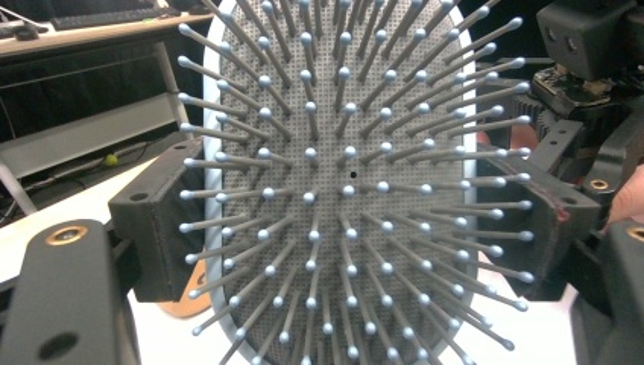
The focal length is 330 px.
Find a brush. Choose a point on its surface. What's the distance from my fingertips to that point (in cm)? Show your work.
Where the fingertips would meet: at (337, 168), depth: about 10.8 cm
Brush: at (345, 119), depth: about 8.2 cm
Ahead = object depth - fingertip depth = 8.2 - 10.8 = -2.6 cm
Right of the fingertips: about 0.1 cm
Down from the fingertips: about -1.1 cm
Total distance = sqrt(ahead^2 + right^2 + down^2) = sqrt((-2.6)^2 + 0.1^2 + (-1.1)^2) = 2.8 cm
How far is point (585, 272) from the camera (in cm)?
7.0
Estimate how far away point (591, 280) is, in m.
0.068
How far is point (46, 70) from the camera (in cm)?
137.3
